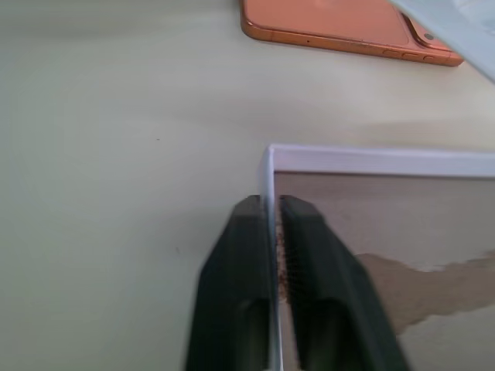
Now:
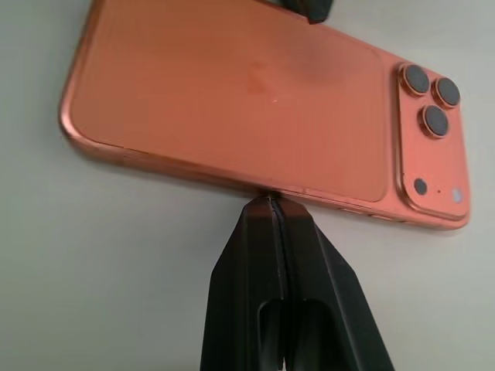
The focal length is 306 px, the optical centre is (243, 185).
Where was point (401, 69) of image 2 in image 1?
out of view
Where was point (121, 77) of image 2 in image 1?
out of view
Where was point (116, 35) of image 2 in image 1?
out of view
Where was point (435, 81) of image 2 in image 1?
out of view
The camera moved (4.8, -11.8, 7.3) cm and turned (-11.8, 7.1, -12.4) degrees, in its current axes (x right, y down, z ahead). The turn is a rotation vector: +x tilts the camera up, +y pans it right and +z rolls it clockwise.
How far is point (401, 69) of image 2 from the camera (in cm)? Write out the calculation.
Same point in image 1: out of view, so can't triangulate
Depth by eye ≈ 13.2 cm
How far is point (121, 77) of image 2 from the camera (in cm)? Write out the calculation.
Same point in image 1: out of view, so can't triangulate
Depth by eye ≈ 8.6 cm
